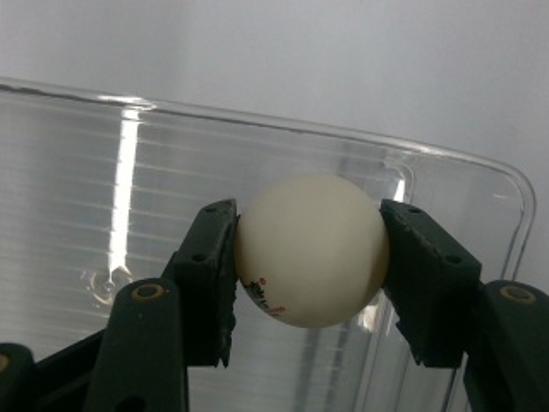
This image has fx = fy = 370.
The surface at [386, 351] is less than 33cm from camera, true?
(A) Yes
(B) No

A

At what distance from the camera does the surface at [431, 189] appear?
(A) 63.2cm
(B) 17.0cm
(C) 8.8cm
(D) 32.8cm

B

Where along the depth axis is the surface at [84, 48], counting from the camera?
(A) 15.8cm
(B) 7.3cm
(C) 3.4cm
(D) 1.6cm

A

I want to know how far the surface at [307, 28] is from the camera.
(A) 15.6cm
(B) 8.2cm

A

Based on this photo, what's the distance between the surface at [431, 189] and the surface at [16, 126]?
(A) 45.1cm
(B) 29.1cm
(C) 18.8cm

C

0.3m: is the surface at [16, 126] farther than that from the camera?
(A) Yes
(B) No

B

